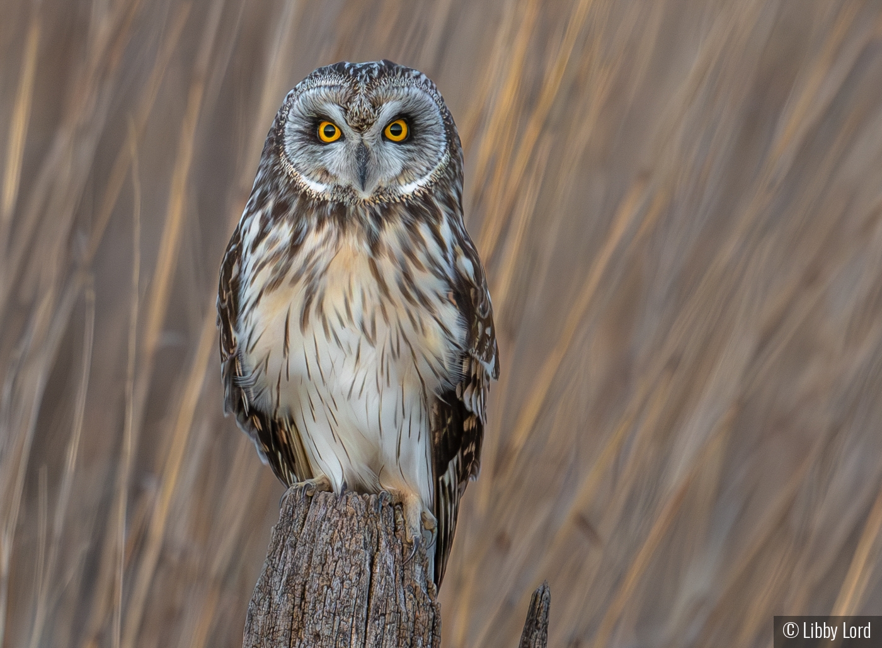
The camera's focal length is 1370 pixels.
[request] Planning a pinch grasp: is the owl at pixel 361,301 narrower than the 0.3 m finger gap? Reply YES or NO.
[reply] YES
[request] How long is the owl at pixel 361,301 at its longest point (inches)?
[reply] Approximately 13.6 in.
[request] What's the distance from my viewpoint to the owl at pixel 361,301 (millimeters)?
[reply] Its depth is about 870 mm.
